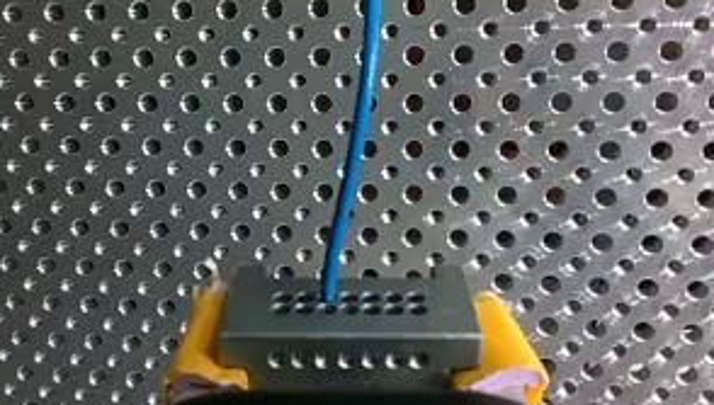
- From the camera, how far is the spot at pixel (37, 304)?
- around 36.6 cm
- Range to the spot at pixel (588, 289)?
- around 32.4 cm
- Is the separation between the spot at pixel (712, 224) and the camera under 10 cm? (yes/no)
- no
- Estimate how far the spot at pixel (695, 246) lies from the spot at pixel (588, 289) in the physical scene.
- around 4.8 cm
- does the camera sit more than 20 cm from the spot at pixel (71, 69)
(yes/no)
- yes
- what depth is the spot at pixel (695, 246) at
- around 31.9 cm
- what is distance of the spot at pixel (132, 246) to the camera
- around 34.9 cm
